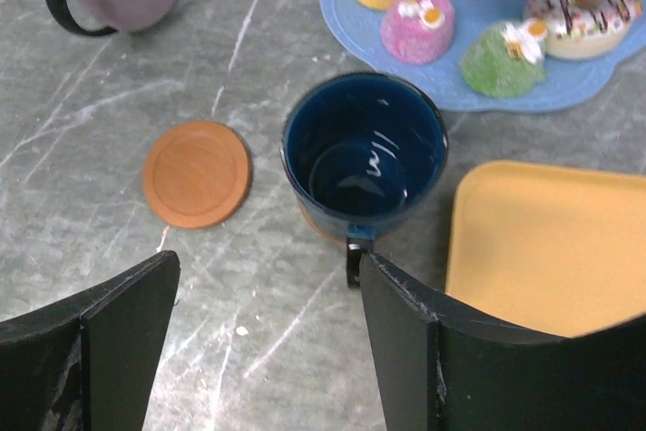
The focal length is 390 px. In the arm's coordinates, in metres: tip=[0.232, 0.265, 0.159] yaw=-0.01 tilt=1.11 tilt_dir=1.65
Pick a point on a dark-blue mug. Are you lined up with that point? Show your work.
Dark-blue mug: at (366, 133)
Where the gripper would land if lowered straight down: (309, 282)
Gap right in the picture ≈ 0.044 m
Gap up in the picture ≈ 0.102 m
Picture right, in the arm's axes = (cos(yaw), sin(yaw)) = (cos(-0.01), sin(-0.01)) = (1.000, -0.010)
Picture up, in the arm's axes = (-sin(yaw), cos(yaw)) = (0.010, 1.000)
Move = gap right × picture right + gap up × picture up = 0.044 × (1.000, -0.010) + 0.102 × (0.010, 1.000) = (0.045, 0.102) m
New position = tip + move = (0.232, 0.265) + (0.045, 0.102) = (0.277, 0.367) m
Distance to move = √(0.045² + 0.102²) = 0.111 m
Lined up (within 0.02 m)? 0.111 ≥ 0.02, so no
